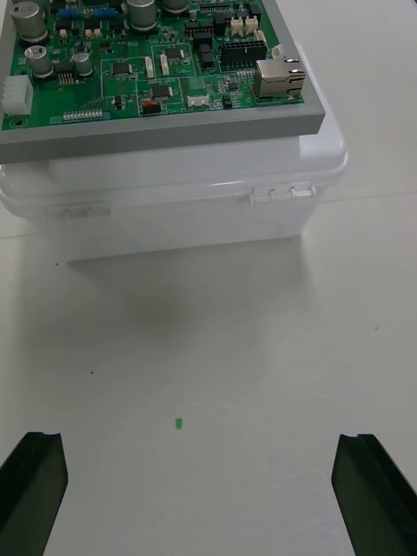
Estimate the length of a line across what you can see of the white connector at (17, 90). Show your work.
True size ≈ 2.2 cm
Edges: (17, 76), (17, 115)
Apparent size = 115 − 76 = 39 px
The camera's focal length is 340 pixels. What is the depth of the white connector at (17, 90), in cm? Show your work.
Distance from the camera = focal length × true size / apparent size = 340 × 2.2 / 39 = 19.2 cm
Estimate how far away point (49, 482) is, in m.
0.09
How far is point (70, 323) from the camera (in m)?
0.30
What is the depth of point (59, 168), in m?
0.21
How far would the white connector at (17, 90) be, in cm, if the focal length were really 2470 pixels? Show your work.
Distance from the camera = focal length × true size / apparent size = 2470 × 2.2 / 39 = 139.3 cm
